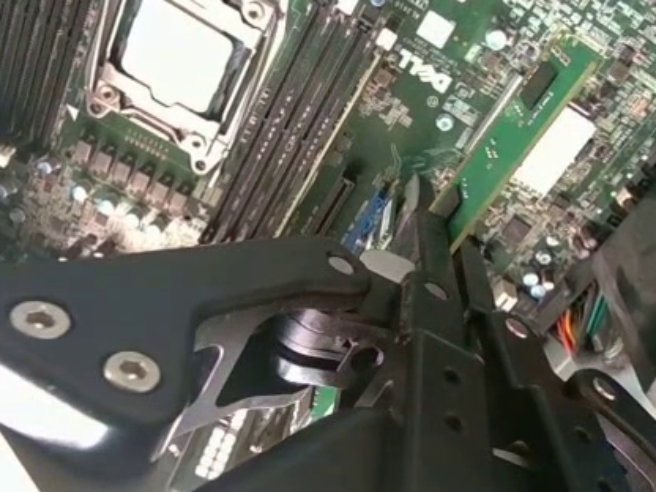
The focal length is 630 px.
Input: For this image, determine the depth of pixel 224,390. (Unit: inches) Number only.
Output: 4.2
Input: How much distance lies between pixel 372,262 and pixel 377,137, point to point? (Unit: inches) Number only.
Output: 7.0
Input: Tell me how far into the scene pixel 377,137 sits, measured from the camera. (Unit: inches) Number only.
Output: 12.1
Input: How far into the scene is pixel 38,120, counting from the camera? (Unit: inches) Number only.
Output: 13.1
